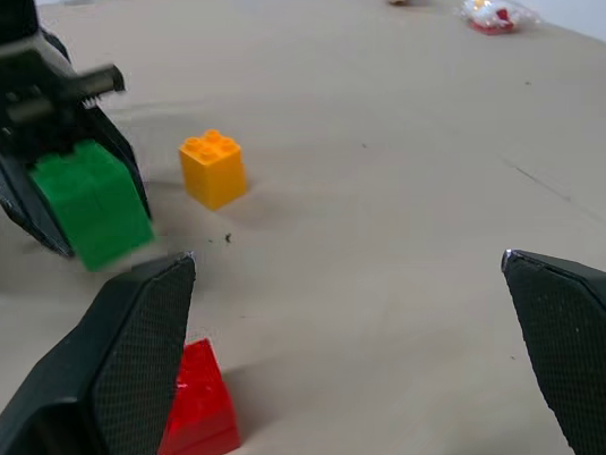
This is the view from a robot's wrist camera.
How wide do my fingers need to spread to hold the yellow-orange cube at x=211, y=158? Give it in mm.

around 40 mm

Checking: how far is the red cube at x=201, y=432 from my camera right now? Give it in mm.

around 159 mm

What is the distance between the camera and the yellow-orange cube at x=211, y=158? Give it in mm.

around 279 mm

